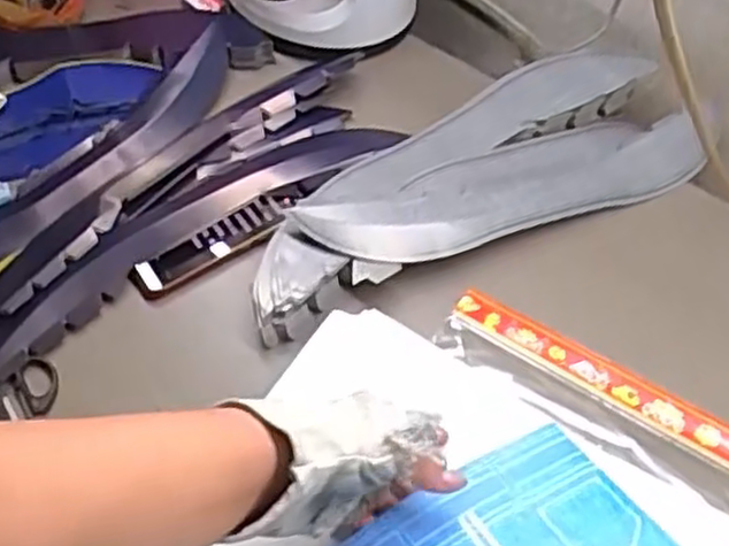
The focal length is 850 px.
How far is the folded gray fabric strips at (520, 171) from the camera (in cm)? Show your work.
Endpoints: (284, 225), (681, 111)
Actual size ≈ 36.7 cm
Apparent size = sqrt((681 - 284)^2 + (225 - 111)^2) = 413 px
Depth = focal length * actual size / apparent size = 850 * 36.7 / 413 = 75.5 cm
